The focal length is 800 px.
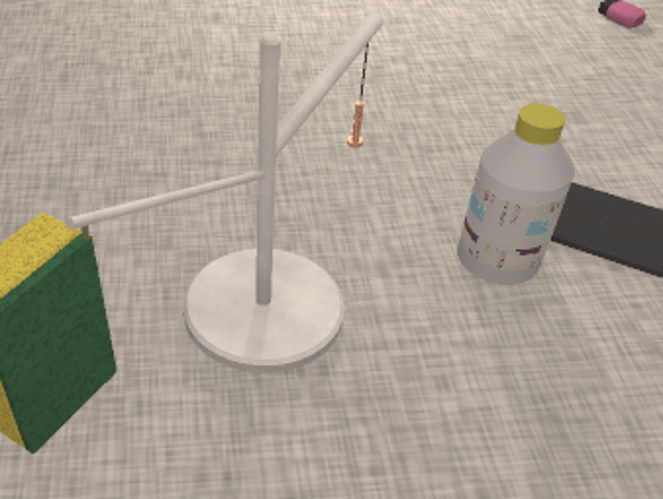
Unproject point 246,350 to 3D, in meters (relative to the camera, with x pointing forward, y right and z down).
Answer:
(0.540, -0.059, 0.070)

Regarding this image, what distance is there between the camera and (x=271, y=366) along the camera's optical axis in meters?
0.537

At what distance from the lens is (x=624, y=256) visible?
650 mm

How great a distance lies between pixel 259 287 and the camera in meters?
0.561

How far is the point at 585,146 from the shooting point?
771mm

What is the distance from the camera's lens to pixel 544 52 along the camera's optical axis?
896 millimetres

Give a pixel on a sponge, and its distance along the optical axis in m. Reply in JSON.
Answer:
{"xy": [32, 329], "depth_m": 0.348}

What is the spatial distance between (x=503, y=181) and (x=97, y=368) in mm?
310

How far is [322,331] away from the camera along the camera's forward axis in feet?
1.836

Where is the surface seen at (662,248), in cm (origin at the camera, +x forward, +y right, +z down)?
(66.0, 25.3, 0.1)

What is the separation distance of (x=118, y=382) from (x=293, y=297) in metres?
0.140

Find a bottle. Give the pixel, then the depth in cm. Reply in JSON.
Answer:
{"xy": [516, 199], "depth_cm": 57.5}

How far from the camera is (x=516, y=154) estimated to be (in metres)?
0.570

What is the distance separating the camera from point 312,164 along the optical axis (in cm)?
72.5
